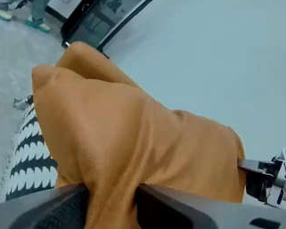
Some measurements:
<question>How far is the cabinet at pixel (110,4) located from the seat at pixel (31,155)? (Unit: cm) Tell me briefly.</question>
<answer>They're about 144.0 cm apart.</answer>
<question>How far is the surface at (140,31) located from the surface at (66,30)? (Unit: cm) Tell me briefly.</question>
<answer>They're about 95.3 cm apart.</answer>
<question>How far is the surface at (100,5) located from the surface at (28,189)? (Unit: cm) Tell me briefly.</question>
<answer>They're about 151.6 cm apart.</answer>
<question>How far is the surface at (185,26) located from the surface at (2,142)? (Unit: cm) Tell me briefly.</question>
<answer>They're about 163.4 cm apart.</answer>
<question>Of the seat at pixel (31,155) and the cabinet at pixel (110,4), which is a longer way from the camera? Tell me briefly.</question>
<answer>It would be the cabinet.</answer>
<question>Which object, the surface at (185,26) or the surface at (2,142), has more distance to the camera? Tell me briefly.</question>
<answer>Looks like the surface at (185,26).</answer>
